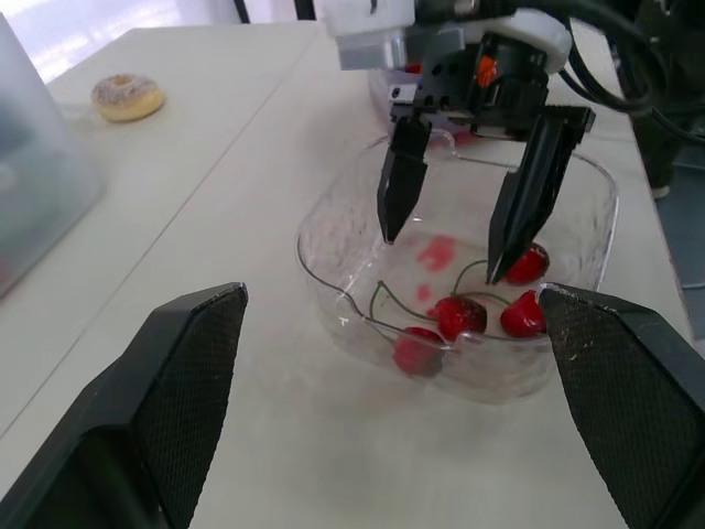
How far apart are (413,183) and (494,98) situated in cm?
8.1

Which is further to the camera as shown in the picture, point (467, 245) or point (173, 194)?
point (173, 194)

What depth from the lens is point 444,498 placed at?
197 mm

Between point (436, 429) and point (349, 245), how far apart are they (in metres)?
0.144

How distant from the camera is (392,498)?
0.200m

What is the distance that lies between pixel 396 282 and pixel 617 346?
218 millimetres

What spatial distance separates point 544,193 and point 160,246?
0.972 feet

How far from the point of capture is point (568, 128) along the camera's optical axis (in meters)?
0.177

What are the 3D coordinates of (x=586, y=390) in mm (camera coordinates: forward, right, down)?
(82, 44, 24)

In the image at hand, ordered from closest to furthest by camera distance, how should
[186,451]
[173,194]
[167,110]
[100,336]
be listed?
[186,451], [100,336], [173,194], [167,110]

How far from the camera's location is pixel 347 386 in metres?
0.243

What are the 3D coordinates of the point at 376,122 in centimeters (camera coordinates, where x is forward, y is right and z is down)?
(43.9, 2.2, -14.4)

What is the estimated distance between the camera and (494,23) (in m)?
0.171

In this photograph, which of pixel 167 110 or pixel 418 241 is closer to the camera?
pixel 418 241

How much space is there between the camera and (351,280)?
294 millimetres

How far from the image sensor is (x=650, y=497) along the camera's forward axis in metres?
0.064

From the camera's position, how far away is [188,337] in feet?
0.228

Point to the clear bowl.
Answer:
(329, 237)
